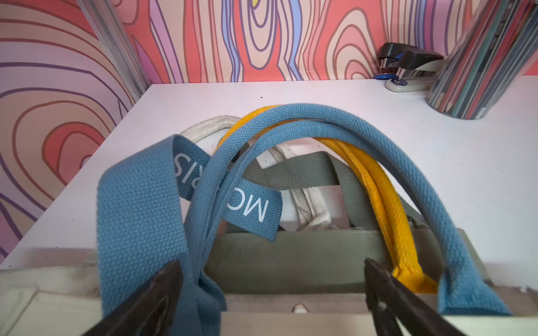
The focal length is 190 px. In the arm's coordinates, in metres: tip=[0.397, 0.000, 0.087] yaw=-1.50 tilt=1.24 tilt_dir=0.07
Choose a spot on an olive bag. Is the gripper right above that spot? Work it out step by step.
Olive bag: at (290, 262)
Spot straight below the gripper: (271, 293)
Gap right in the image ≈ 0.015 m
Gap up in the image ≈ 0.019 m
Image right, in the arm's axes = (cos(yaw), sin(yaw)) = (cos(-1.50), sin(-1.50)) = (0.071, -0.997)
Image up, in the arm's axes = (-sin(yaw), cos(yaw)) = (0.997, 0.071)
Move = gap right * image right + gap up * image up = 0.015 * (0.071, -0.997) + 0.019 * (0.997, 0.071) = (0.020, -0.014) m
Target = tip + move = (0.397, 0.000) + (0.020, -0.014) = (0.417, -0.014) m
Distance to move = sqrt(0.020^2 + (-0.014)^2) = 0.024 m
Lined up (within 0.02 m)? 0.024 >= 0.02, so no
